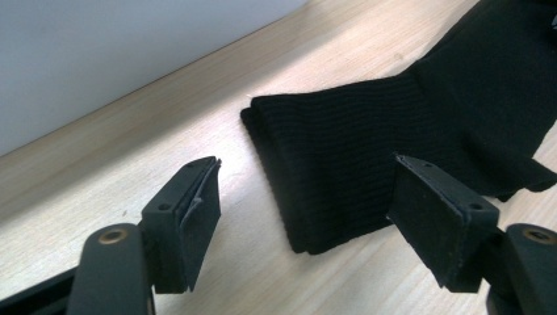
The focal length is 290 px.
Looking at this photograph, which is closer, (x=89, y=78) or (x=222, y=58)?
(x=89, y=78)

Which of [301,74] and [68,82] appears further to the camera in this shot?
[301,74]

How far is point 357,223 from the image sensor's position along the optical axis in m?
0.130

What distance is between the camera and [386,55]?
176mm

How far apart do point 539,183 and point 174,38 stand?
7.12 inches

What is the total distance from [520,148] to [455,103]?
0.153 ft

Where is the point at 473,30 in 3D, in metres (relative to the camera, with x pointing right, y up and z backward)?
(0.128, 0.083, -0.185)

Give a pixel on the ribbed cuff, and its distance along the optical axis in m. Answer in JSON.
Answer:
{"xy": [329, 171], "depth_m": 0.127}

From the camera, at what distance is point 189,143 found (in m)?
0.134

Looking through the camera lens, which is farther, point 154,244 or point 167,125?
point 167,125

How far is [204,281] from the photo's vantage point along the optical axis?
11.5 cm

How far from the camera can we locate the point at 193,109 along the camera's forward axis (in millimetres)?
140

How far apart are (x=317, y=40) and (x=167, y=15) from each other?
0.092m

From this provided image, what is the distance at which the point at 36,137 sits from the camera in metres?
0.120

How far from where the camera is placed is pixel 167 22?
0.111 metres

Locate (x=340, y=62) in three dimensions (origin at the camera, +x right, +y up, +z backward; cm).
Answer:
(3.6, 5.6, -16.7)

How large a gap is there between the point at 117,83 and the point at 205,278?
91 mm

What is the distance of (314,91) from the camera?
0.157 metres
